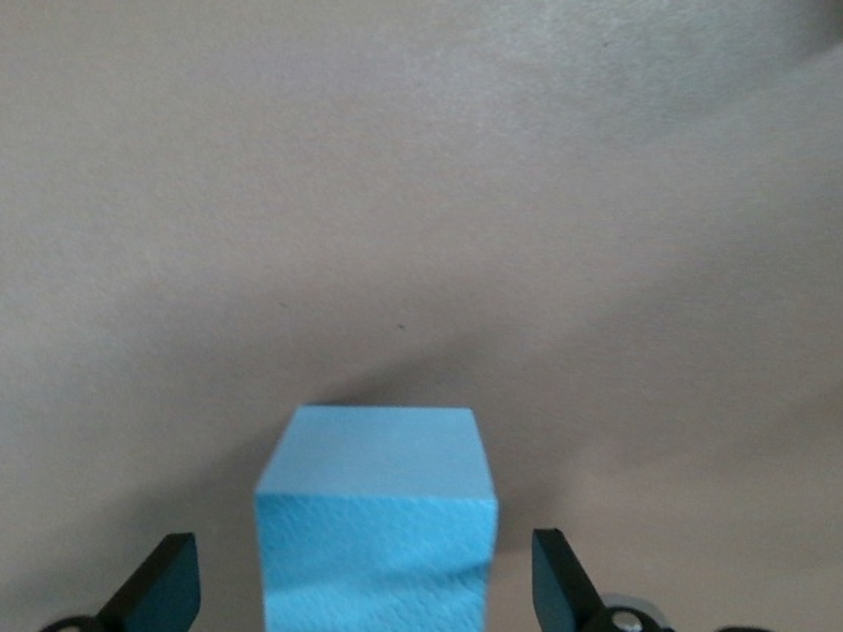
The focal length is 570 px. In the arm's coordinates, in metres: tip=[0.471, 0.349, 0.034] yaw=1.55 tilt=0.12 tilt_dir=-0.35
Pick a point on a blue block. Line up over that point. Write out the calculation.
Blue block: pixel (378, 508)
Spot straight below the gripper: (366, 541)
Gap right in the image ≈ 0.006 m
Gap up in the image ≈ 0.025 m
Image right, in the arm's axes = (cos(yaw), sin(yaw)) = (cos(1.55), sin(1.55)) = (0.021, 1.000)
Image up, in the arm's axes = (-sin(yaw), cos(yaw)) = (-1.000, 0.021)
Move = gap right × image right + gap up × image up = 0.006 × (0.021, 1.000) + 0.025 × (-1.000, 0.021) = (-0.025, 0.007) m
Goal = tip + move = (0.471, 0.349) + (-0.025, 0.007) = (0.446, 0.356) m
Distance to move = √((-0.025)² + 0.007²) = 0.026 m
Lined up before moving (within 0.02 m)? 0.026 ≥ 0.02, so no
